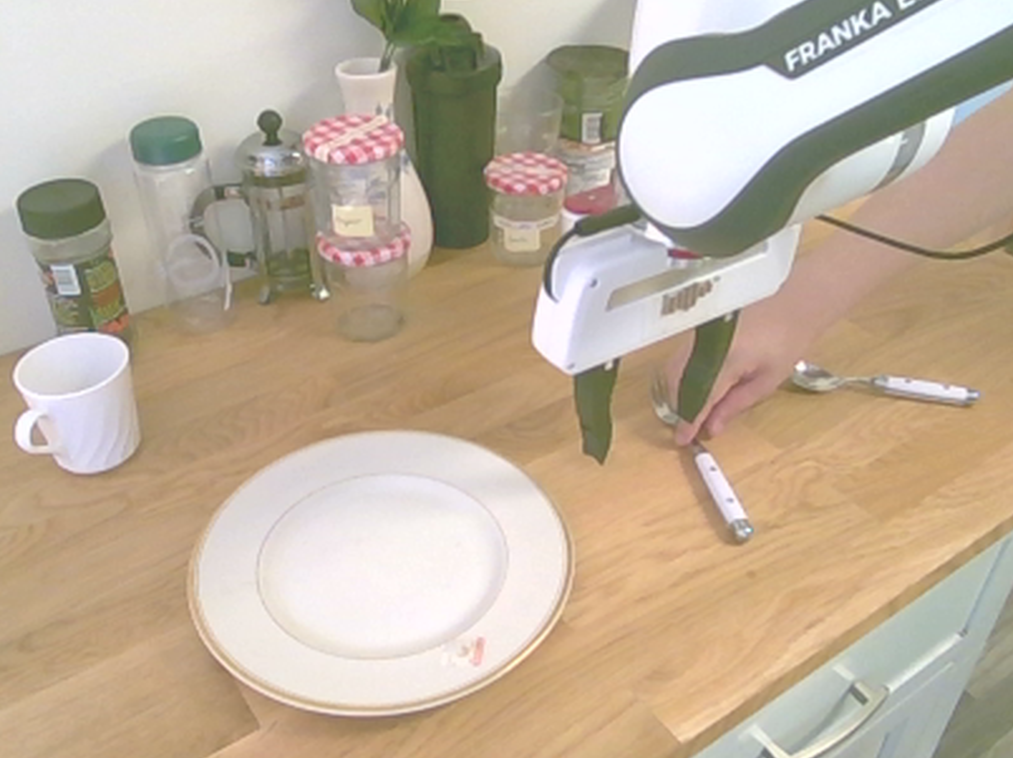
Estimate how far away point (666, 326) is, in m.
0.630
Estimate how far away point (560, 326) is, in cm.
58.3
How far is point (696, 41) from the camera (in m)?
0.423
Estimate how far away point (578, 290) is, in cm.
56.8
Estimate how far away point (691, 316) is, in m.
0.639
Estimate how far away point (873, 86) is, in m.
0.369
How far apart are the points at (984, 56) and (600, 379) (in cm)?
32.4
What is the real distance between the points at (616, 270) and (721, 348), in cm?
15.4
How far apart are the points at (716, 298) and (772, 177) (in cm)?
24.2
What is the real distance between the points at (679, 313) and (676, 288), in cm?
2.1
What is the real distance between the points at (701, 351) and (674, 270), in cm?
10.1
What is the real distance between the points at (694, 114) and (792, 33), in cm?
5.1
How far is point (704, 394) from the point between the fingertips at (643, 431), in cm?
5.1
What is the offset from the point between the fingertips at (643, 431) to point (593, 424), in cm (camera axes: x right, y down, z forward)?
-4.2, -0.7, -4.2
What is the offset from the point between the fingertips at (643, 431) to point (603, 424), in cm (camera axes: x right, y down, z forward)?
-3.7, -0.7, -5.1
